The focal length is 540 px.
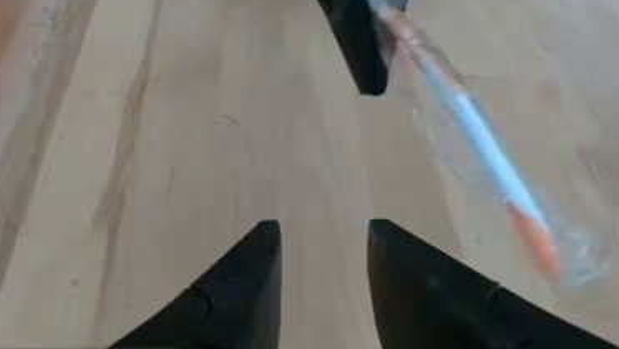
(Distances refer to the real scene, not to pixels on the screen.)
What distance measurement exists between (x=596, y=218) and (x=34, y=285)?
32.3 cm

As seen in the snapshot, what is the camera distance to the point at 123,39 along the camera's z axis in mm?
358

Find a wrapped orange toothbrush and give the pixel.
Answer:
(470, 128)

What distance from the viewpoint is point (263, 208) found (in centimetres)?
29.5

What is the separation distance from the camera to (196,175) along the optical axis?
11.75 inches

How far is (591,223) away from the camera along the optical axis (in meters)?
0.342

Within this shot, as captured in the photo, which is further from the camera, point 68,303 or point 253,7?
point 253,7

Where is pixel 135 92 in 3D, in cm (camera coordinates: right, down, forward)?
(-11.1, -5.2, 32.9)

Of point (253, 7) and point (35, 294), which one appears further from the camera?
point (253, 7)

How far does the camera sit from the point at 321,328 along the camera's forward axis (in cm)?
25.8

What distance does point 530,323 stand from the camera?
0.066 meters

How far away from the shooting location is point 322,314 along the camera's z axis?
0.862 feet

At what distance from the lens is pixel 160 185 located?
0.289 m

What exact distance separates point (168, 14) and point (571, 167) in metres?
0.303

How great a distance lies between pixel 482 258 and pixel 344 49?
0.490ft

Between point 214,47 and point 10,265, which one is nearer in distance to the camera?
point 10,265

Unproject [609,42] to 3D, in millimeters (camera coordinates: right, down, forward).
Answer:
(268, -119, 492)

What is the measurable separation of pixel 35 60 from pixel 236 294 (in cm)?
31.9
